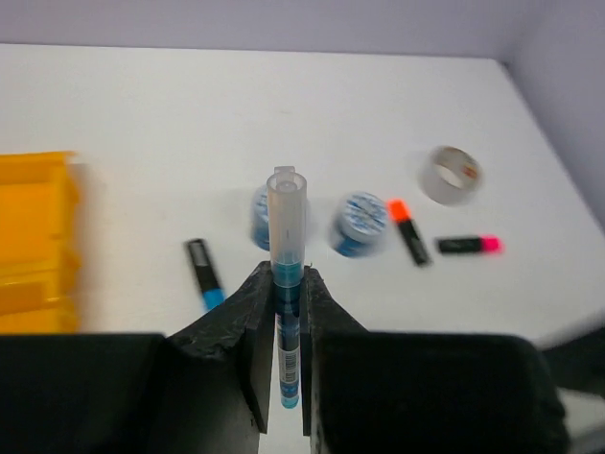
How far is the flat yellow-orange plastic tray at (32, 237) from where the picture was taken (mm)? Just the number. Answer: 439
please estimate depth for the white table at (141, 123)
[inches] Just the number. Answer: 21.5
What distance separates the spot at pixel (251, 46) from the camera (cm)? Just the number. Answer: 65.9
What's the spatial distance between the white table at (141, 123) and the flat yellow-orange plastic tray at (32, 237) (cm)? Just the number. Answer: 21.3
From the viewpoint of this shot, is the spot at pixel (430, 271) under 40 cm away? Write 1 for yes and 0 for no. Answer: 0
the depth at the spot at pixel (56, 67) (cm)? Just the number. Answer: 56.0
